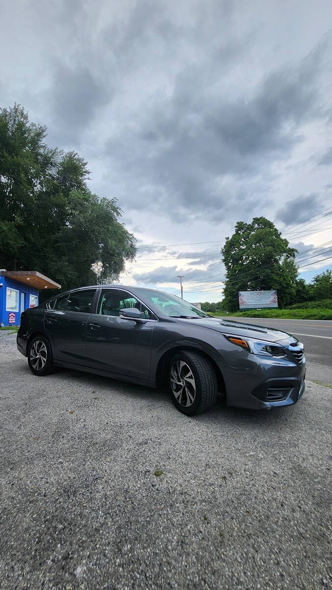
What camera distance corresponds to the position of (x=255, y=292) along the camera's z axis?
39564 millimetres

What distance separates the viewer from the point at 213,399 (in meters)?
2.37

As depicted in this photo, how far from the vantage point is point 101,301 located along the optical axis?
135 inches

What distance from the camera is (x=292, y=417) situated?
2496 mm

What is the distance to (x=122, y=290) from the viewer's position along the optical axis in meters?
3.36

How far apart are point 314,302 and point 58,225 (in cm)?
3370

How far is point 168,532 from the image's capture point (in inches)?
46.8

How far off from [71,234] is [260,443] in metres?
23.5

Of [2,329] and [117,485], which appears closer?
[117,485]

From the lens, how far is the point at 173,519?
127cm

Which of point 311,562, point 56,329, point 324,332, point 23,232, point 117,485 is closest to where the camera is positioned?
point 311,562

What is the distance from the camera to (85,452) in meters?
1.83

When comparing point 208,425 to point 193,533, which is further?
point 208,425

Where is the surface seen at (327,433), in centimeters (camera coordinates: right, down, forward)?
(148, 127, 220)

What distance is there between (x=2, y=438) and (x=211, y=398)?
187 centimetres

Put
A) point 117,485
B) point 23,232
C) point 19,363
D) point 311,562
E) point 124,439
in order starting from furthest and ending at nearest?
1. point 23,232
2. point 19,363
3. point 124,439
4. point 117,485
5. point 311,562

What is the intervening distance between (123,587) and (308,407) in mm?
2579

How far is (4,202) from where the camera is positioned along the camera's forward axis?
66.0 ft

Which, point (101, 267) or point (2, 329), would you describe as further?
point (101, 267)

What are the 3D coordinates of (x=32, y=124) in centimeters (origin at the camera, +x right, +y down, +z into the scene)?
(-1269, -1618, 2300)

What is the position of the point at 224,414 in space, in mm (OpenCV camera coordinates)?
(604, 1243, 2491)

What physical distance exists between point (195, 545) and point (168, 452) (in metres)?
0.74

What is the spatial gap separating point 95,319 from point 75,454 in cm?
175
